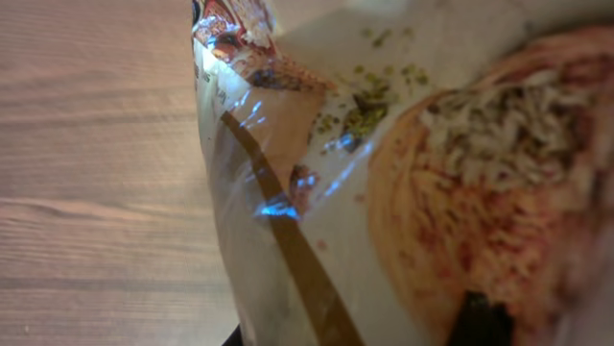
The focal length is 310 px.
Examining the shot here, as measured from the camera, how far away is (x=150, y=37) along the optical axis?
0.289 meters

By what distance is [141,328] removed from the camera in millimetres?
295

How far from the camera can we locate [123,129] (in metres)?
0.288

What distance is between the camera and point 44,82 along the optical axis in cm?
27.8

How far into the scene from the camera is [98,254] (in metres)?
0.288

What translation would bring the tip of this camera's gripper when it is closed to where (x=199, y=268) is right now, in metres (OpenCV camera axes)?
(-0.102, 0.059, 0.206)

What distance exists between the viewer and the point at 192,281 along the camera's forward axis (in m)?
0.300

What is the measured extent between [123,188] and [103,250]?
2.37 inches

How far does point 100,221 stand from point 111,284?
2.39 inches

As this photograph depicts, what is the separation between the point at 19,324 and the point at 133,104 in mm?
224

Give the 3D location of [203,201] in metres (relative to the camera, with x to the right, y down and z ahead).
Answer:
(-0.097, 0.029, 0.300)

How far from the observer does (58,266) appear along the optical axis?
28.3 cm

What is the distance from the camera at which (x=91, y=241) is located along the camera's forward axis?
0.287 meters

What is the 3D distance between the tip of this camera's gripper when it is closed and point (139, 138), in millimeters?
257

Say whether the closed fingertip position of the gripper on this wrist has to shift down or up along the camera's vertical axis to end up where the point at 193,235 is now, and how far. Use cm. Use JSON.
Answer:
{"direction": "down", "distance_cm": 2.7}

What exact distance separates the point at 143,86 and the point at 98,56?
4.8cm

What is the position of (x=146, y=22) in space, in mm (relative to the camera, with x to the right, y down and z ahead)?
(-147, -139, 288)

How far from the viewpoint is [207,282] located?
11.89 inches

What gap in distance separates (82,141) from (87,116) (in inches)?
0.92

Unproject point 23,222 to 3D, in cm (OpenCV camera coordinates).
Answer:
(-25.4, 4.6, 27.8)

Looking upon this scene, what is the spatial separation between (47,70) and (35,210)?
0.417 feet
